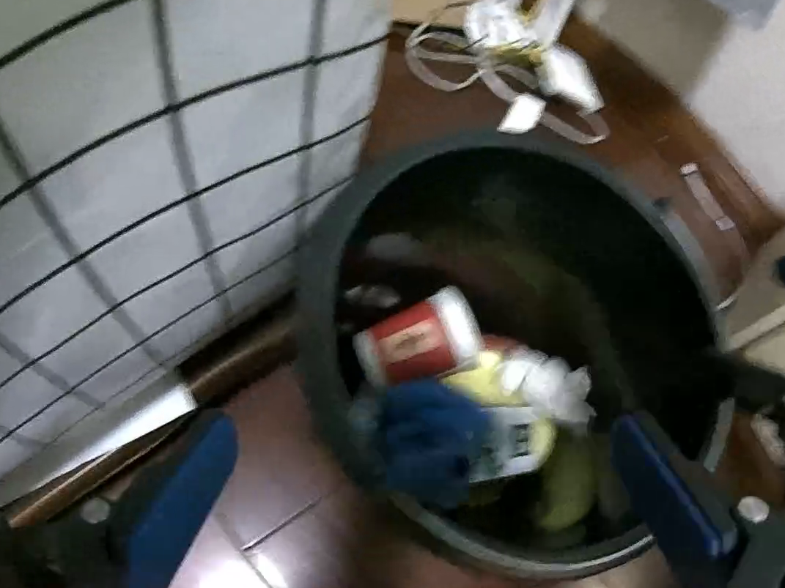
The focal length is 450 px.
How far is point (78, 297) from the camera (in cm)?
12.2
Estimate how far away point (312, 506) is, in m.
0.35
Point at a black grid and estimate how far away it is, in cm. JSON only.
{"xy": [67, 117], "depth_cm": 7.4}
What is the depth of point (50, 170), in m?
0.08
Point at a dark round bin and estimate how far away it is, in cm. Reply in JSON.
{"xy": [317, 300], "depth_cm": 18.0}
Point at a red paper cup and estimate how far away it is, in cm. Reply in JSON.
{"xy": [420, 340], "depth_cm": 32.2}
